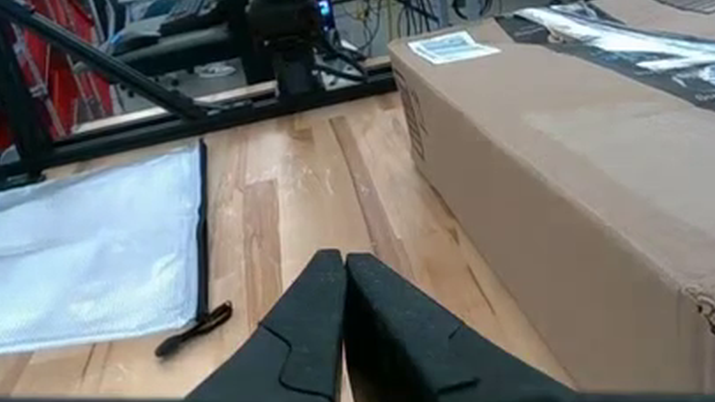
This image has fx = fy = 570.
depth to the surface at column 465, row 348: 7.0 cm.
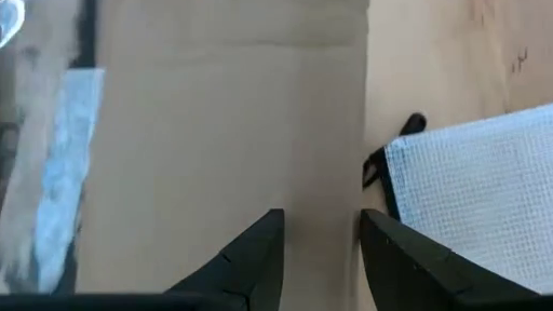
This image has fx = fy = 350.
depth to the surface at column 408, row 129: 21.0 cm.
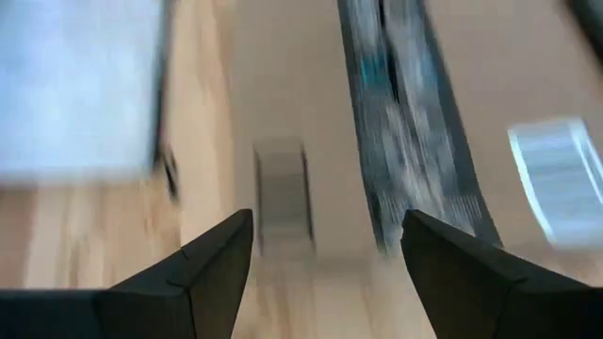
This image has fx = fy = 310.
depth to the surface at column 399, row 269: 29.8 cm.
